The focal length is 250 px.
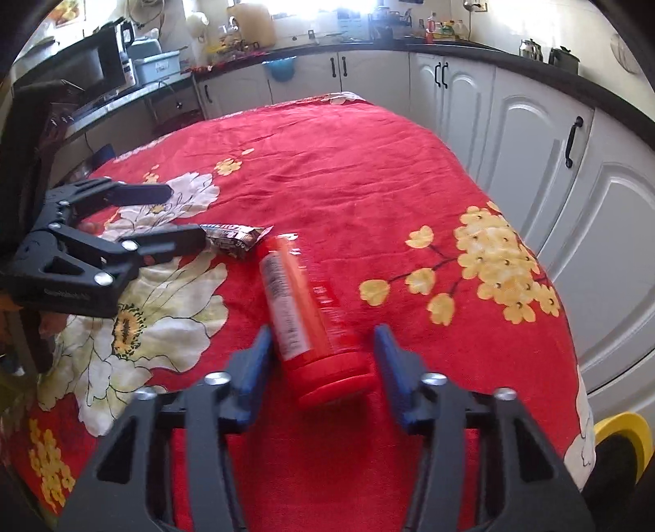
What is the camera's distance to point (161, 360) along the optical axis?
0.380 ft

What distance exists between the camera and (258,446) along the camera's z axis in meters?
0.087

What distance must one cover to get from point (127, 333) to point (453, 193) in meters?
0.256

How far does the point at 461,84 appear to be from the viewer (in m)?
0.657

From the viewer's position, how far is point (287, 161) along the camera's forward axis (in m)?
0.244

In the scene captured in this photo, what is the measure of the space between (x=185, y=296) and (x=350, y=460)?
0.134 m

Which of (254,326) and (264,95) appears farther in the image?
(264,95)

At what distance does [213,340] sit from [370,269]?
0.319 feet

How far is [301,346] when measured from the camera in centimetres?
9.3

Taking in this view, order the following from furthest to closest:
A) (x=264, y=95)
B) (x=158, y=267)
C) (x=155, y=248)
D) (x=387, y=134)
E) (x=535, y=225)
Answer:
(x=264, y=95)
(x=535, y=225)
(x=387, y=134)
(x=158, y=267)
(x=155, y=248)

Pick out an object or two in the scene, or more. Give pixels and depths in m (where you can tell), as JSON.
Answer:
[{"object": "red flowered cloth", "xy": [348, 163], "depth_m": 0.224}, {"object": "red bottle", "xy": [303, 310], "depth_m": 0.102}, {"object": "yellow-rimmed bin", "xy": [624, 433]}]

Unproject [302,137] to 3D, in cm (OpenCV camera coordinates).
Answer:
(-2.9, -16.4, 28.4)

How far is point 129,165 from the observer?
388 millimetres

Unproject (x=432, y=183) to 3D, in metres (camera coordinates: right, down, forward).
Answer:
(0.086, -0.068, 0.181)

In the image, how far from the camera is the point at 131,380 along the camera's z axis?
107 mm

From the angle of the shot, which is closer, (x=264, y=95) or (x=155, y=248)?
(x=155, y=248)

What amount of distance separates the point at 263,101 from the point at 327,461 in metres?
1.582

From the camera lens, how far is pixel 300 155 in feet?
0.807
